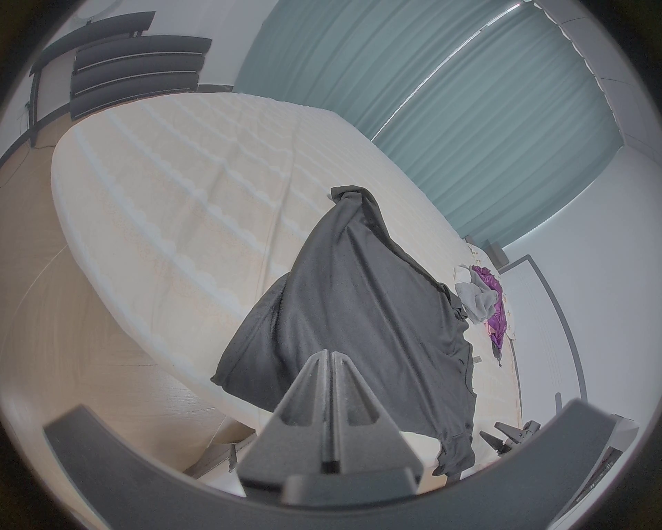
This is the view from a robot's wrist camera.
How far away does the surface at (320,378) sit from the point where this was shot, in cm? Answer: Its depth is about 7.1 centimetres.
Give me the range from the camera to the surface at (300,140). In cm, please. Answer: Depth: 43.5 centimetres.
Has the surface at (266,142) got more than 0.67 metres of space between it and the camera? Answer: no
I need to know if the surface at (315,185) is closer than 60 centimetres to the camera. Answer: yes
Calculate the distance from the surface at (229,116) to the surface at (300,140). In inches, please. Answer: Somewhere around 7.8 inches.
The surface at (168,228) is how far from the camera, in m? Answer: Approximately 0.152 metres.
